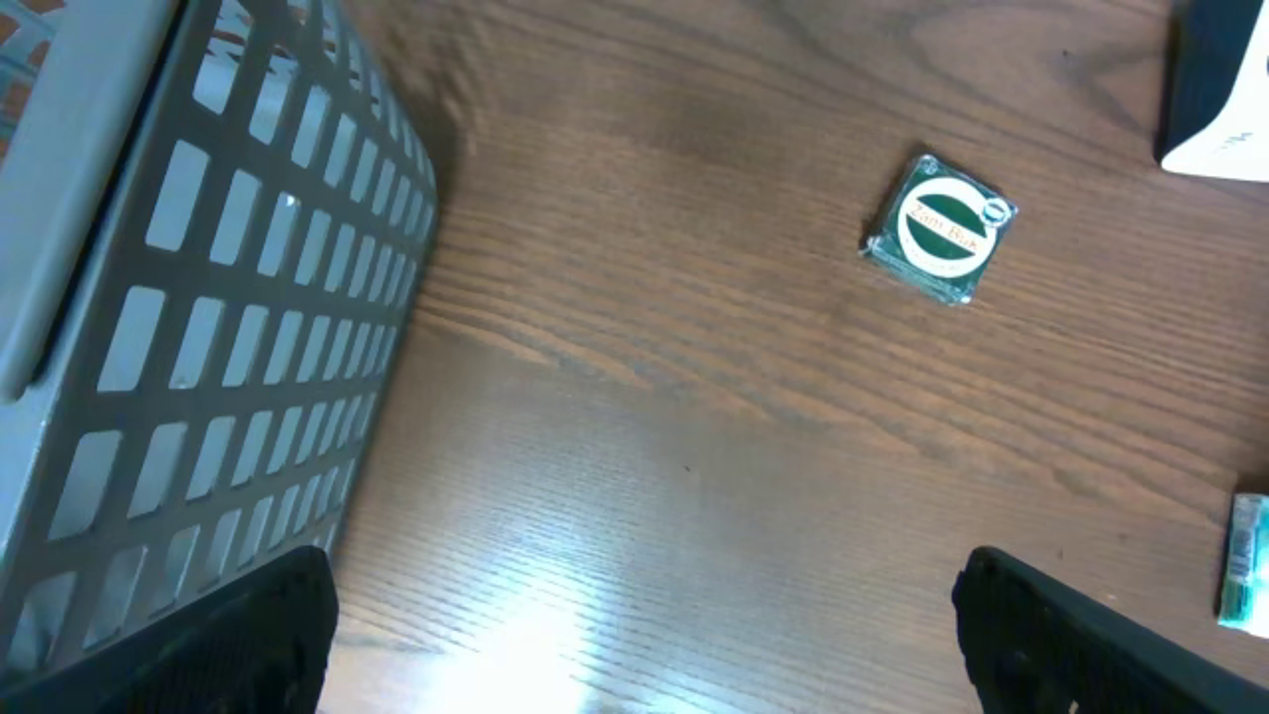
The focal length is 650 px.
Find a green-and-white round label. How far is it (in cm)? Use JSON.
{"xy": [948, 217], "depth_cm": 35.7}
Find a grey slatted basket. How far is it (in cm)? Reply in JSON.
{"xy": [213, 258], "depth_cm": 18.2}
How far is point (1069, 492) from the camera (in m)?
0.374
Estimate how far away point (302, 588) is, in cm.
9.0
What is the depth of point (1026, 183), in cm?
38.2
